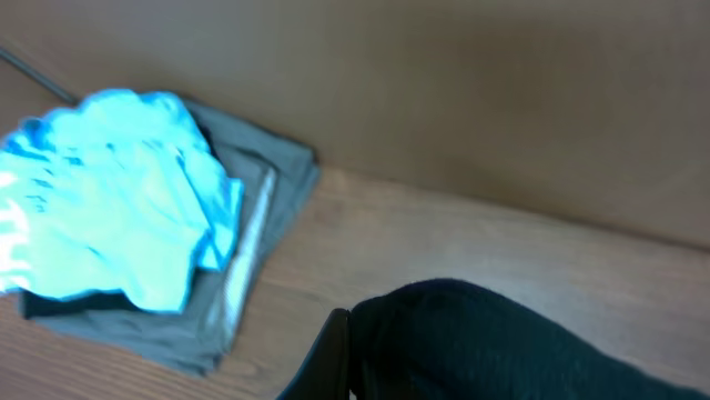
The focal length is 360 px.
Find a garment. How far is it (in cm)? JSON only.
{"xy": [117, 187], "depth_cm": 33.7}
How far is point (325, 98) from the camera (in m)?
0.336
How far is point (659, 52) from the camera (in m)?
0.205
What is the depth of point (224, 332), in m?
0.372
